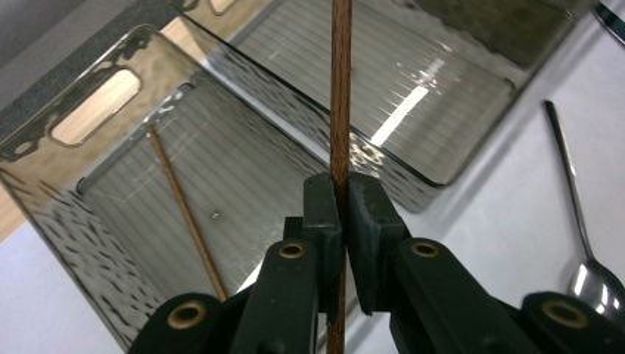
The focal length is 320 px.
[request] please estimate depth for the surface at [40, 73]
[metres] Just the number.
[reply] 1.29
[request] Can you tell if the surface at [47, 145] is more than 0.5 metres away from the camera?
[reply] no
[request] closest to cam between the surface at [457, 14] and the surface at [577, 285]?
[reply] surface at [577, 285]
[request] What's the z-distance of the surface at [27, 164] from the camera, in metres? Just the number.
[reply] 0.25
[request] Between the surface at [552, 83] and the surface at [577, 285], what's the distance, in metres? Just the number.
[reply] 0.17
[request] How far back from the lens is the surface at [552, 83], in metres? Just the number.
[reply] 0.27
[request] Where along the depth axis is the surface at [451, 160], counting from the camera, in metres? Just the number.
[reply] 0.26
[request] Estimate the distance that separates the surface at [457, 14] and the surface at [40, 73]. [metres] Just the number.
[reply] 1.62
